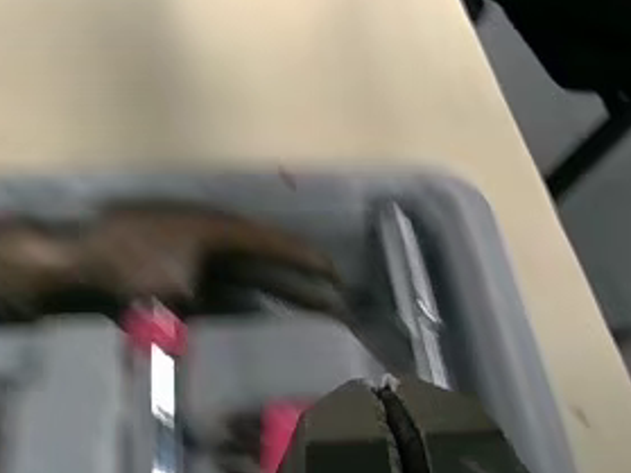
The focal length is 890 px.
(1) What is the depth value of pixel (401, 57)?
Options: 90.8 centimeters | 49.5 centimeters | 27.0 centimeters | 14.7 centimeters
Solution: 27.0 centimeters
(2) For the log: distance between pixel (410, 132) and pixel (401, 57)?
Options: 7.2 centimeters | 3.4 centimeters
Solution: 3.4 centimeters
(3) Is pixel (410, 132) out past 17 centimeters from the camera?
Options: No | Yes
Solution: Yes
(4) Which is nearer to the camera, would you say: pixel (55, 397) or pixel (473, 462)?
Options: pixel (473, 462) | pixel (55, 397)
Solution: pixel (473, 462)
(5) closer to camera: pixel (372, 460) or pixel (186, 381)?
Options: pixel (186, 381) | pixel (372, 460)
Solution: pixel (372, 460)
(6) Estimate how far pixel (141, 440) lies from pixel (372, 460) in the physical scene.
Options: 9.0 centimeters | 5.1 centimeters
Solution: 9.0 centimeters
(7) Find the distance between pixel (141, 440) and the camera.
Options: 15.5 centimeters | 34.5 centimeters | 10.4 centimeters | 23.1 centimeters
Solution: 15.5 centimeters
